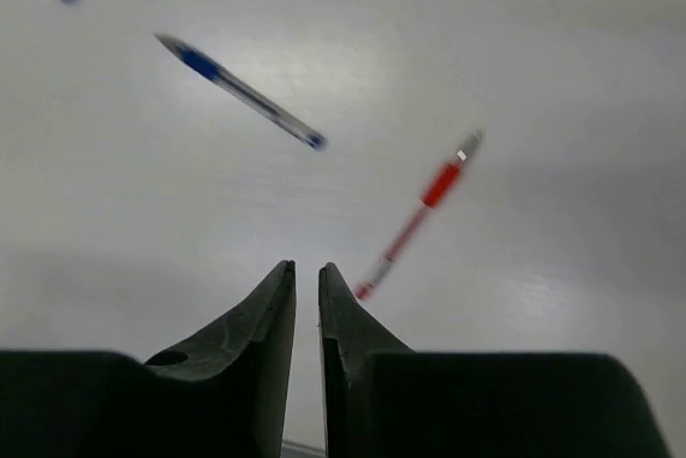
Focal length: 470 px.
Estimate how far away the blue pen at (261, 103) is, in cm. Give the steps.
True size ≈ 14.3 cm
Endpoints: (156, 33), (325, 146)
Size in the image = √((325 − 156)² + (146 − 33)²) = 203 px
Distance = focal length × true size / size in the image = 470 × 14.3 / 203 = 33.1 cm
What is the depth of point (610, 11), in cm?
24.4
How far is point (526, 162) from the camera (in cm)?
27.7
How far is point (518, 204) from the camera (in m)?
0.285
